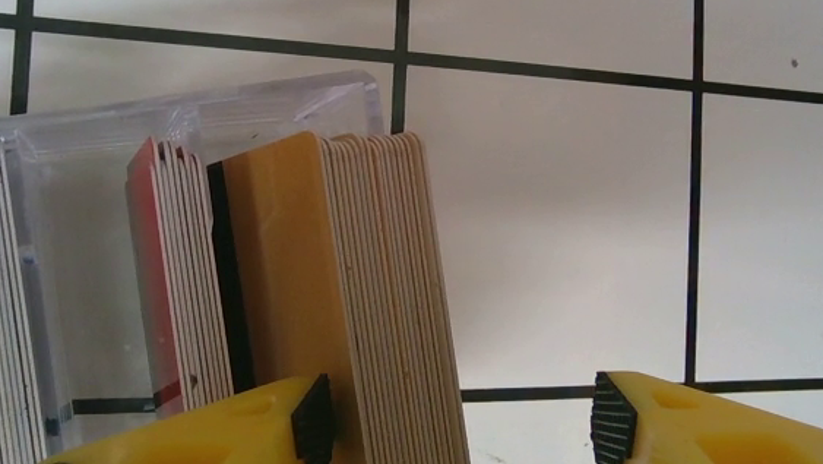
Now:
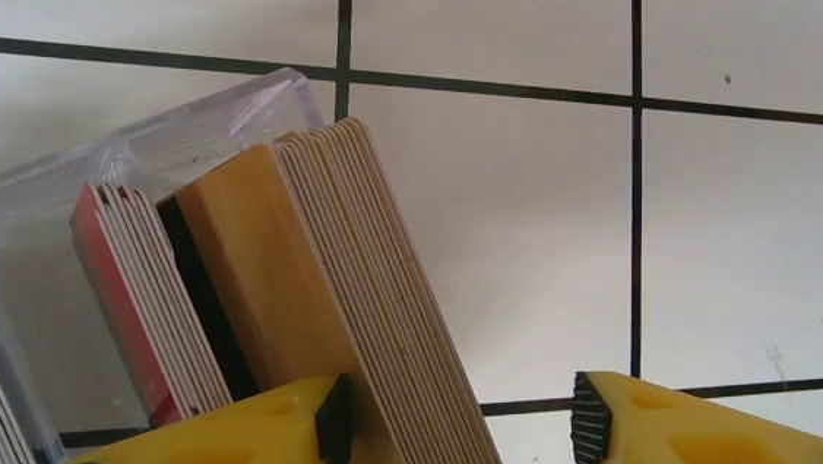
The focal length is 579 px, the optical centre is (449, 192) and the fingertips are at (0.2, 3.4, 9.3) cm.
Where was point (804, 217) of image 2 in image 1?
out of view
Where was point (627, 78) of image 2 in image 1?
[688, 61]
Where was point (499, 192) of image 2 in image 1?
[552, 178]
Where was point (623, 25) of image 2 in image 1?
[684, 6]
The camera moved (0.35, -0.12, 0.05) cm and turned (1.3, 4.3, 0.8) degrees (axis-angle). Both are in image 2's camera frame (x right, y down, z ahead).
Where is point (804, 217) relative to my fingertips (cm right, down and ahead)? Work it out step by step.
In image 1: out of view, so can't triangulate
Depth by eye ≈ 21.6 cm
Right of the camera ≈ 13.4 cm
Down from the camera ≈ 1.0 cm
Offset = (right, down, depth) − fingertips = (13.4, 1.0, 21.6) − (0.2, 3.4, 9.3) = (13.2, -2.4, 12.3) cm
Between the fingers? no
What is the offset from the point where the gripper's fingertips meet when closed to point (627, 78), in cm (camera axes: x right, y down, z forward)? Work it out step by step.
In image 1: (688, 61)
Lens distortion: small
Corrected for the turn = (688, 61) rotated by (-1.3, -4.3, -0.8) degrees = (636, 75)
Shift in x = 636 − 627 = 9 px, too small to triangulate
Depth by eye ≈ 19.7 cm
Right of the camera = (x − centre x) × depth ÷ focal length = (627 − 449) × 19.7 ÷ 579 = 6.1 cm
Down from the camera = (y − centre y) × depth ÷ focal length = (78 − 192) × 19.7 ÷ 579 = -3.9 cm
Offset = (right, down, depth) − fingertips = (6.1, -3.9, 19.7) − (0.2, 3.4, 9.3) = (5.9, -7.3, 10.4) cm
Between the fingers? no
